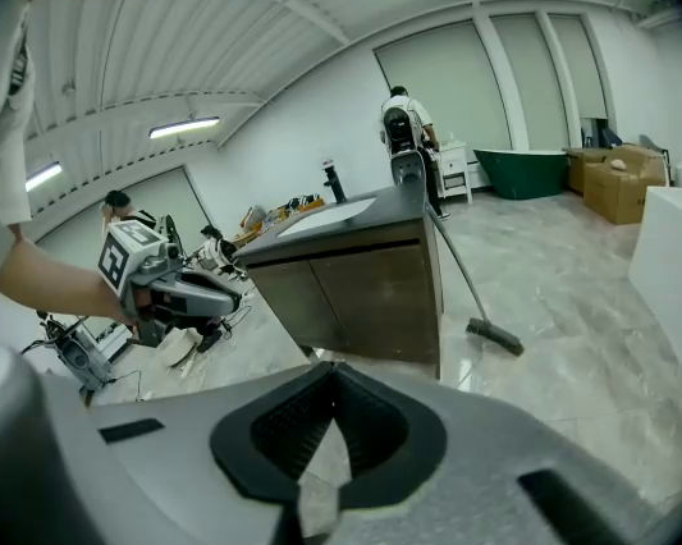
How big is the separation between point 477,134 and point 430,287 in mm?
3116

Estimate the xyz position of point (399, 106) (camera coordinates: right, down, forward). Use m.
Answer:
(0.573, -1.552, 1.453)

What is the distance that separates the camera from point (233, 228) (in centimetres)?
435.0

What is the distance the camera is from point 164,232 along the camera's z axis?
3.990 feet

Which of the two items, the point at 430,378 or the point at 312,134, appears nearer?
the point at 430,378

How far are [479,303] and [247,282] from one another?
277.0cm

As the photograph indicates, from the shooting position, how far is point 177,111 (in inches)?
73.51

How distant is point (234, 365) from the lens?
1303mm

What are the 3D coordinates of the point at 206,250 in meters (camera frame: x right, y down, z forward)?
(-2.342, -0.384, 2.943)

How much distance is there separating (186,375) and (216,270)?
2.886 meters

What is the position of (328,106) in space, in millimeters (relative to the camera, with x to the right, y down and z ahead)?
(-183, -2755, 2620)

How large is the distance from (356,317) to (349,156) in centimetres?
311.6

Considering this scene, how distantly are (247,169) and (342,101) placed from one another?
8.776ft

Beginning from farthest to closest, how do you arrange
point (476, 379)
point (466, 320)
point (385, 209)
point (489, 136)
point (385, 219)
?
1. point (489, 136)
2. point (466, 320)
3. point (476, 379)
4. point (385, 209)
5. point (385, 219)

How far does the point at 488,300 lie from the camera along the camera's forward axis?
101.9 cm

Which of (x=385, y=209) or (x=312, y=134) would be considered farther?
(x=312, y=134)

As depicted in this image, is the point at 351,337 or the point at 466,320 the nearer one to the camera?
the point at 351,337

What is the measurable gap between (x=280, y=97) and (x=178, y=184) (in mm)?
2899

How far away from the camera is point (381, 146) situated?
2721mm

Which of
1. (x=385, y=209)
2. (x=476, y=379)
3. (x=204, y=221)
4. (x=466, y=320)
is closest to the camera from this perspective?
(x=385, y=209)

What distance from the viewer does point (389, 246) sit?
517 mm

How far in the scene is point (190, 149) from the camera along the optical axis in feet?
10.777

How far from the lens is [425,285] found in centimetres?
53.6
